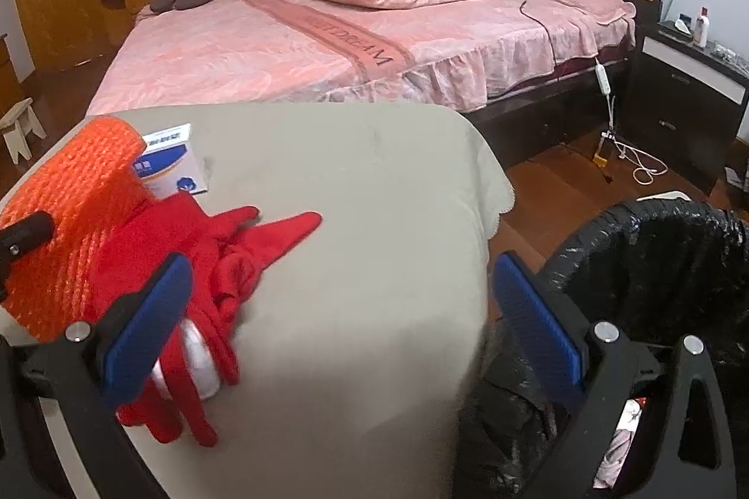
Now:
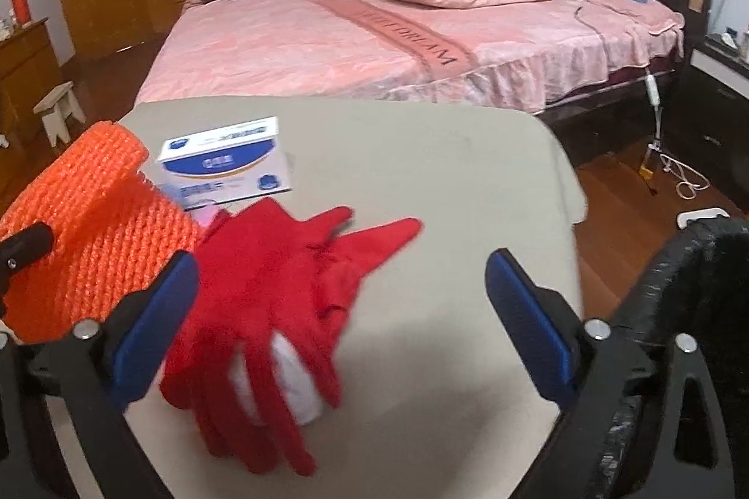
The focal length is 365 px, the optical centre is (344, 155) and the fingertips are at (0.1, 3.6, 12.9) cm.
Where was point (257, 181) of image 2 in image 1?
[175, 183]
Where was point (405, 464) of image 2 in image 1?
[296, 439]
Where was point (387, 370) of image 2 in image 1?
[280, 352]
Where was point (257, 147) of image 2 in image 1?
[172, 152]
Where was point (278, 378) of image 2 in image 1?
[185, 357]
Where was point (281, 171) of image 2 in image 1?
[197, 174]
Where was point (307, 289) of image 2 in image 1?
[208, 278]
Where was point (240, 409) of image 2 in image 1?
[152, 384]
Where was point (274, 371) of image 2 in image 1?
[181, 351]
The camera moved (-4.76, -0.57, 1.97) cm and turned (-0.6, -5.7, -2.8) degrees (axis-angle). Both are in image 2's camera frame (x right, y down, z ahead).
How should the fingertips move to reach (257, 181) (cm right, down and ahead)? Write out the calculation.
Match in image 1: (175, 183)
Lens distortion: too large to triangulate
Depth: about 29.4 cm
Right of the camera = (x - centre x) * depth / focal length = (257 - 344) * 29.4 / 365 = -7.0 cm
Down from the camera = (y - centre y) * depth / focal length = (181 - 155) * 29.4 / 365 = 2.1 cm
From the fingertips = (right, down, depth) - fingertips = (-7.0, 2.1, 29.4) - (0.1, 3.6, 12.9) = (-7.1, -1.5, 16.5) cm
Between the fingers? no
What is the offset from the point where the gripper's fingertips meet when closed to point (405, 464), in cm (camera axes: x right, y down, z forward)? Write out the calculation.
Match in image 1: (296, 439)
Lens distortion: too large to triangulate
Depth: about 12.6 cm
Right of the camera: about 2.9 cm
Down from the camera: about 14.8 cm
From the fingertips = (right, down, depth) - fingertips = (2.9, 14.8, 12.6) - (0.1, 3.6, 12.9) = (2.8, 11.2, -0.3) cm
Between the fingers? no
